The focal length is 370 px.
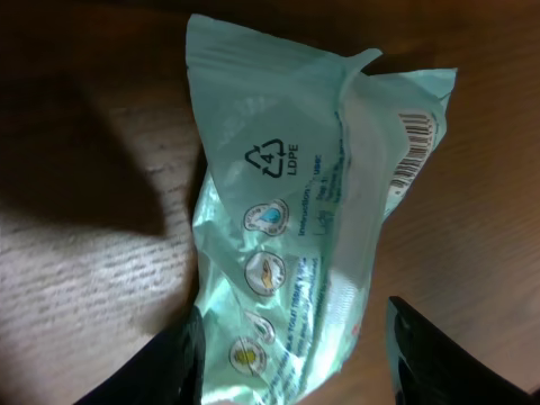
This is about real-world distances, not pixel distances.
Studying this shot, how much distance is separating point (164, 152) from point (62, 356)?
0.073m

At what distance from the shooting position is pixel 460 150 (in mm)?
146

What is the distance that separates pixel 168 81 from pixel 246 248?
0.154 ft

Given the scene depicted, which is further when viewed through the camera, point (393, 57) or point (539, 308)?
point (539, 308)

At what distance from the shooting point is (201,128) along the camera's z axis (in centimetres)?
9.5

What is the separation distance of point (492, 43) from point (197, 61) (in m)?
0.107

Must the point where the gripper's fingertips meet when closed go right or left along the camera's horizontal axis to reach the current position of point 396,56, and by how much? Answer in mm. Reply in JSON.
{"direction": "right", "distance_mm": 36}

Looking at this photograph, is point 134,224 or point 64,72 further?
point 134,224

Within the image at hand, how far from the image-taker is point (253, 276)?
0.100 meters

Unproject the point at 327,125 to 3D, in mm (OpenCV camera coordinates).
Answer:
(14, -19, 88)

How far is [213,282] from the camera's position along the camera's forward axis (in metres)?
0.112

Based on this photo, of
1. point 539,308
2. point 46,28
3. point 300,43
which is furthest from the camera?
point 539,308

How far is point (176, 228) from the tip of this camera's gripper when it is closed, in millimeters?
44

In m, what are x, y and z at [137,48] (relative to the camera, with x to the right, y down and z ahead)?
(-0.030, -0.035, 0.085)

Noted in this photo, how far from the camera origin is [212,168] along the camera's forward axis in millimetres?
96

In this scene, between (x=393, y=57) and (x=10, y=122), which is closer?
(x=10, y=122)

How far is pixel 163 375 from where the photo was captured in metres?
0.069

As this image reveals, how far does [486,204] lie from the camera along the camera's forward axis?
0.172m

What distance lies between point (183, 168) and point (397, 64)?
75 millimetres

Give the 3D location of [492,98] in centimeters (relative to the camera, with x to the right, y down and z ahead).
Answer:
(8.8, -4.1, 14.0)

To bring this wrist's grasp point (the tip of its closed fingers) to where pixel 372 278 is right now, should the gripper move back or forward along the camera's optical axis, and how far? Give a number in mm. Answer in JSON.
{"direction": "forward", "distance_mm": 67}

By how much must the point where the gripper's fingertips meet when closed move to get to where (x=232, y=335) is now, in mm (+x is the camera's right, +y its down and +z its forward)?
(-15, 6, 16)

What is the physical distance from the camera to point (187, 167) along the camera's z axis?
103 mm

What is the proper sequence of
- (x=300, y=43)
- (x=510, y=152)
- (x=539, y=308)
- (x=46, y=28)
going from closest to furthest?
(x=46, y=28), (x=300, y=43), (x=510, y=152), (x=539, y=308)

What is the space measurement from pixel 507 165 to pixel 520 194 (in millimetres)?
26

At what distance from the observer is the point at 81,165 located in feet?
0.302
